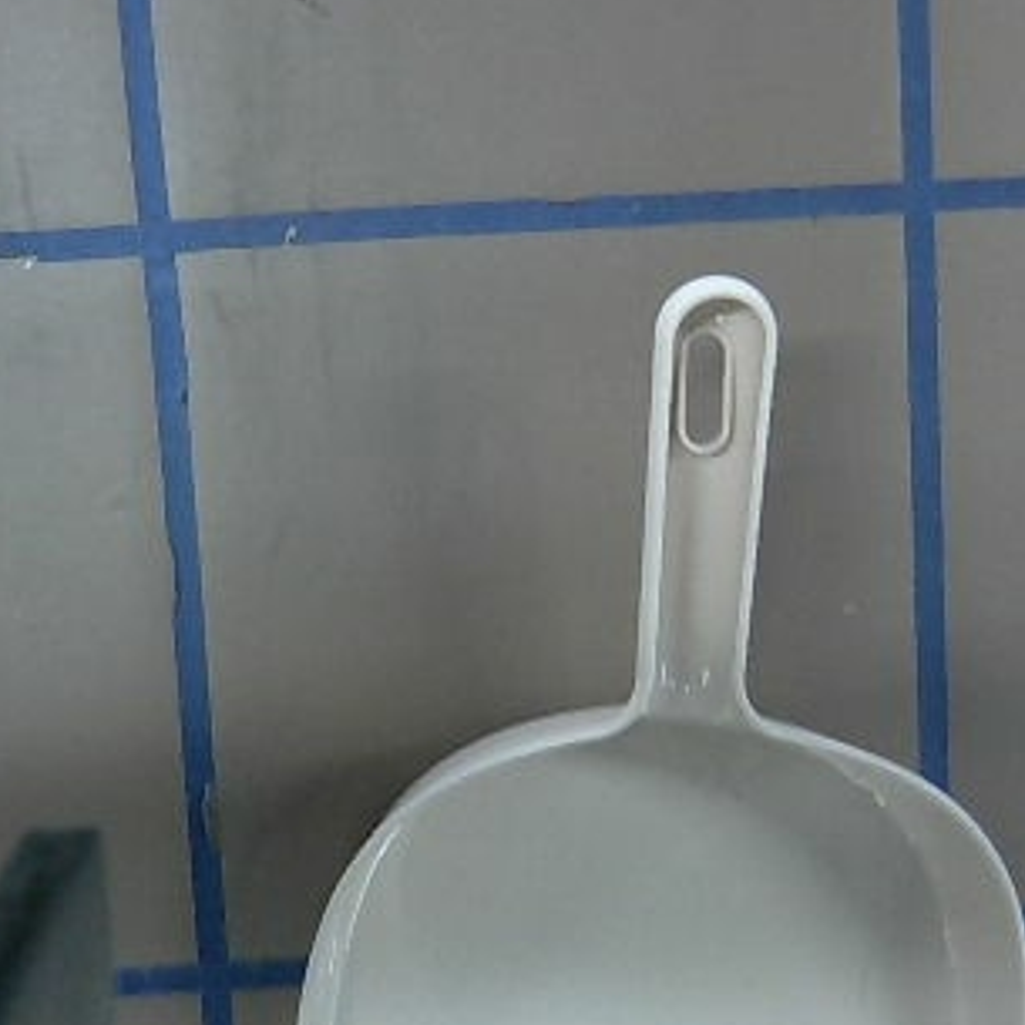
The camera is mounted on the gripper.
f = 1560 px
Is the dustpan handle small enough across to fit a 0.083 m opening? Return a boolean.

True

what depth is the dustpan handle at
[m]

Around 0.484 m

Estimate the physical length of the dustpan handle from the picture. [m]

Around 0.135 m

